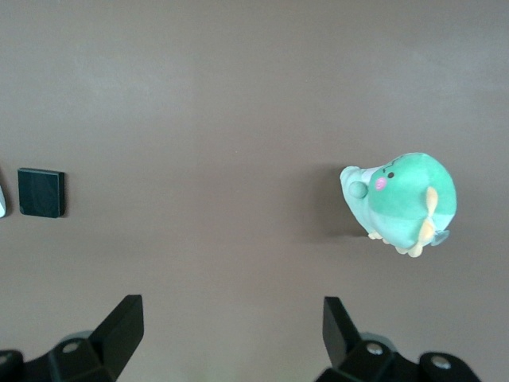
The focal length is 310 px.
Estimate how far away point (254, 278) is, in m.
0.580
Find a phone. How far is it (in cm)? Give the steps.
Position in the image: (40, 191)
Opposite edges: (41, 169), (41, 216)
Size in pixels = 216 - 169 = 47 px
True size ≈ 8.5 cm
Distance = focal length * true size / size in pixels = 310 * 8.5 / 47 = 56.1 cm
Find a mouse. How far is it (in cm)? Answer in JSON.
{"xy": [2, 201], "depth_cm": 54.9}
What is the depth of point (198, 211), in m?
0.556
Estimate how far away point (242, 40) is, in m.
0.497
